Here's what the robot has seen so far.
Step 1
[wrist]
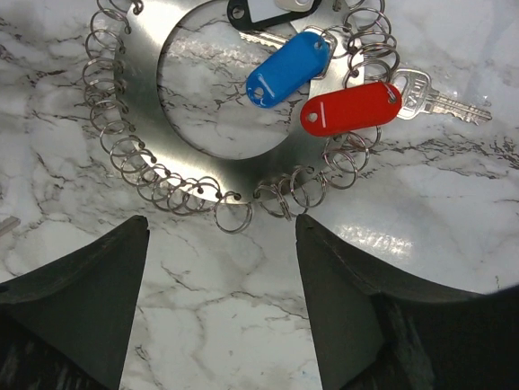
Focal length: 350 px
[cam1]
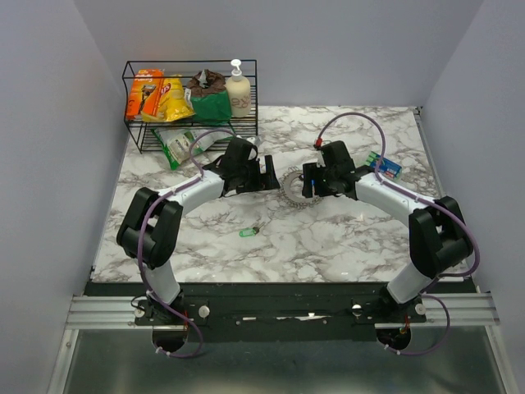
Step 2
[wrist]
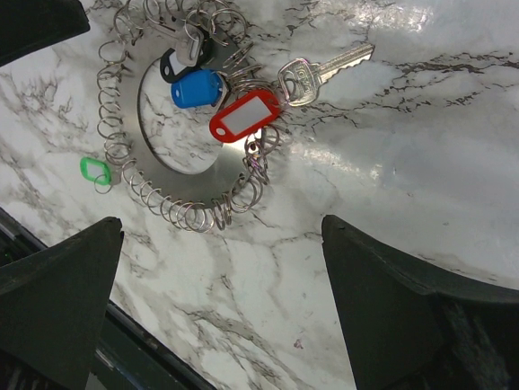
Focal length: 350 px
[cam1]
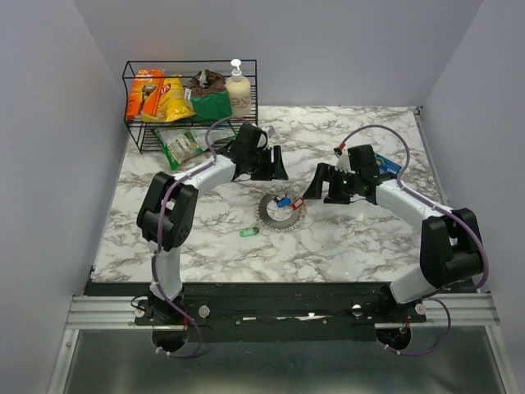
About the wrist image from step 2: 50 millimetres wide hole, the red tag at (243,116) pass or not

yes

